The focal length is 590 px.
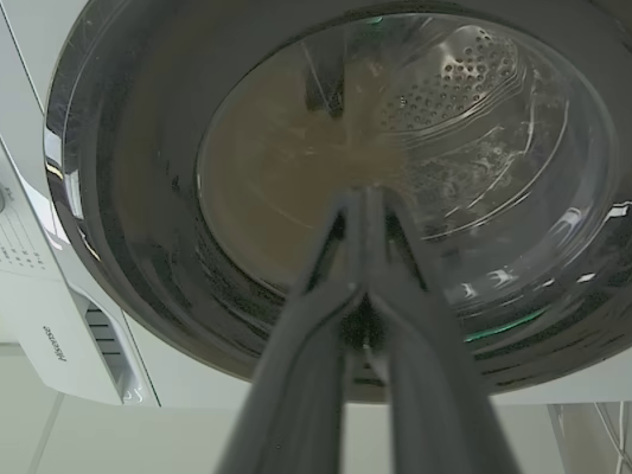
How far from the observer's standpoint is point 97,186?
408mm

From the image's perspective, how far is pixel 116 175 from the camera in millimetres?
400

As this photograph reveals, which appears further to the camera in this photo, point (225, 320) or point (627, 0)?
point (225, 320)

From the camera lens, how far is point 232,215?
46.3 centimetres

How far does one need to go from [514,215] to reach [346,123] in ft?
0.55

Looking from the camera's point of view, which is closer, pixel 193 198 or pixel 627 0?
pixel 627 0

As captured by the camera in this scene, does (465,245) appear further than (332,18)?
Yes

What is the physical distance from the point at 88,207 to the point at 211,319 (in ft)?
0.49

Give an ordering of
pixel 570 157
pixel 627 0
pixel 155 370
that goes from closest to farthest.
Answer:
pixel 627 0 < pixel 570 157 < pixel 155 370

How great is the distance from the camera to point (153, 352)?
59.2 cm

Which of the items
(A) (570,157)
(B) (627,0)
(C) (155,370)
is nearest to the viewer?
(B) (627,0)

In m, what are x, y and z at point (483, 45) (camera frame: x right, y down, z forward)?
(0.107, -0.124, 0.363)

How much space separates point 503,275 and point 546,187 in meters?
0.10

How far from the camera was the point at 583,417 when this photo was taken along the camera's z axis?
135.4 cm

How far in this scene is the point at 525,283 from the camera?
50.5 centimetres

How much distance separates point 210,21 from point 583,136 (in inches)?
10.30

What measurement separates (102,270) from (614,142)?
15.29 inches

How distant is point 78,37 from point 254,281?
24.6 cm

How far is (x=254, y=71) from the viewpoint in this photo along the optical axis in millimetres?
361

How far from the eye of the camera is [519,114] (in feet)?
1.35

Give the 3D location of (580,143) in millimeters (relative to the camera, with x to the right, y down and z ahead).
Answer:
(187, -66, 400)

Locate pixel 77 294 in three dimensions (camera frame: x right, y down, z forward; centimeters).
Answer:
(-21.8, 5.1, 56.2)

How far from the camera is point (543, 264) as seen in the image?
0.49m
